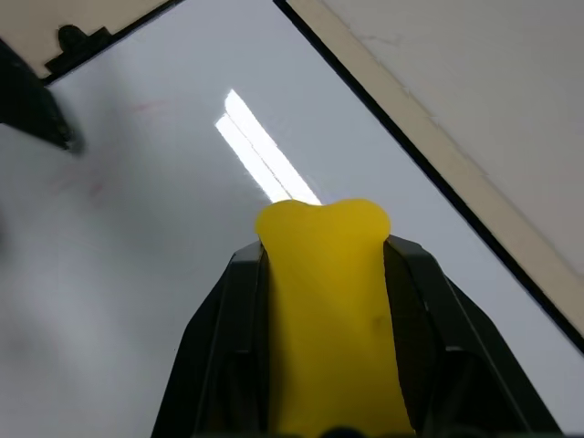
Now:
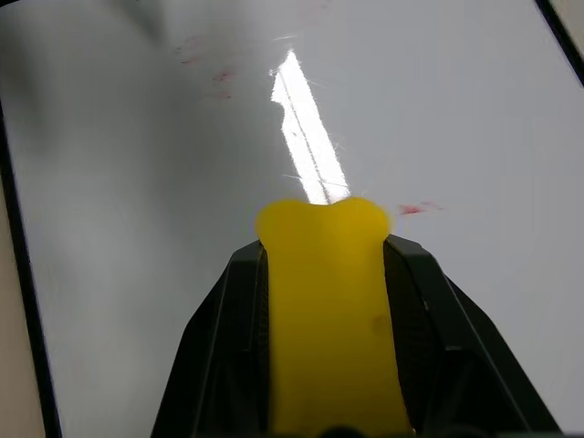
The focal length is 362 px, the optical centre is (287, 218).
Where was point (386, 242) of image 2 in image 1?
on the gripper
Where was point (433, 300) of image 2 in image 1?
on the gripper
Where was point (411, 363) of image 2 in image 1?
on the gripper
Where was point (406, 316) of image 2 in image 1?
on the gripper
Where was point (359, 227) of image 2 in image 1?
moved
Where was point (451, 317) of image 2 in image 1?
on the gripper
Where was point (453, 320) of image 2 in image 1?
on the gripper
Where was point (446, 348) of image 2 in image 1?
on the gripper
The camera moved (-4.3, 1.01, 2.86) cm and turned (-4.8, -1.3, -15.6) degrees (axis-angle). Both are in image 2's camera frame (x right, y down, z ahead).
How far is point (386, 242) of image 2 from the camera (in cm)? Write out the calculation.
In image 1: it moves with the camera, so can't triangulate
Depth by eye ~ 8.9 cm
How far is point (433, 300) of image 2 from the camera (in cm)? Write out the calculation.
In image 1: it moves with the camera, so can't triangulate
Depth by eye ~ 6.6 cm
